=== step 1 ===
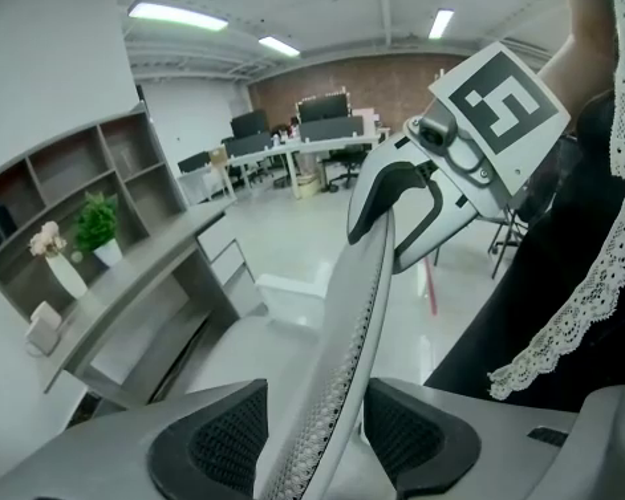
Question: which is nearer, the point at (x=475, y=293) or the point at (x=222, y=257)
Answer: the point at (x=222, y=257)

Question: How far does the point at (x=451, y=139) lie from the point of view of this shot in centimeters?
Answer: 12.3 cm

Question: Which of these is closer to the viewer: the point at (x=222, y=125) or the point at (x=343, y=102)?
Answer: the point at (x=343, y=102)

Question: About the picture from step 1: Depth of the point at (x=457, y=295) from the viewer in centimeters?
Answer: 106.6 cm

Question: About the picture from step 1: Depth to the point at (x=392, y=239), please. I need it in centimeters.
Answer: 16.9 cm

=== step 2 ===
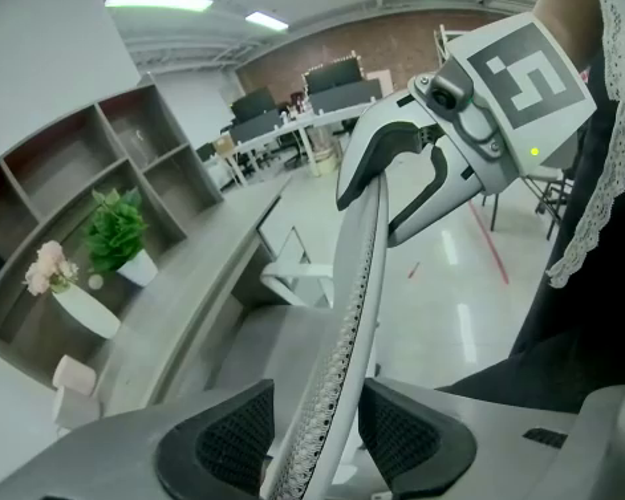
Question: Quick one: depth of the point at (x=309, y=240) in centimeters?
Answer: 167.9 cm

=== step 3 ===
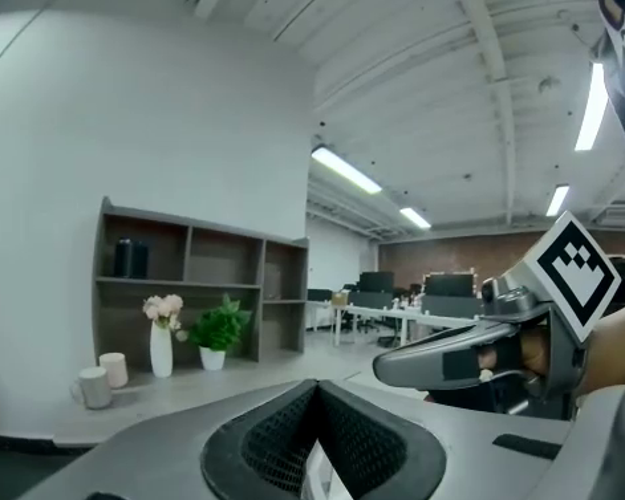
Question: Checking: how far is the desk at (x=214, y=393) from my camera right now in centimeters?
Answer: 47.5 cm

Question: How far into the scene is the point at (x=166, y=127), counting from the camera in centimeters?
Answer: 72.1 cm

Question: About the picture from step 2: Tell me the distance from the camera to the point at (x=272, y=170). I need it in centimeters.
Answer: 378.1 cm

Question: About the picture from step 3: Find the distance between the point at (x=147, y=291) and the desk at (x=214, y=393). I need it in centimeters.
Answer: 43.8 cm

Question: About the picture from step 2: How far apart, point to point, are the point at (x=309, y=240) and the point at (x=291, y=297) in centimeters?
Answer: 93.4 cm

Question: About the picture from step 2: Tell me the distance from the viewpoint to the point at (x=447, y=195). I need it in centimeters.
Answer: 13.5 cm

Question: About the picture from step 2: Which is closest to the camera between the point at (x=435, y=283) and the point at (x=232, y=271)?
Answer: the point at (x=232, y=271)

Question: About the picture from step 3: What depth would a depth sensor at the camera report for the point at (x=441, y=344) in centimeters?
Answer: 10.4 cm

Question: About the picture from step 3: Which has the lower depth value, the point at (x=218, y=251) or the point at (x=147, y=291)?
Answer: the point at (x=147, y=291)

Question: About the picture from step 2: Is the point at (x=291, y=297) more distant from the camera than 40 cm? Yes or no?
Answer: yes

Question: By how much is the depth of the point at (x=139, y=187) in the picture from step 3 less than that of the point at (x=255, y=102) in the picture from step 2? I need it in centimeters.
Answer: 166.4 cm

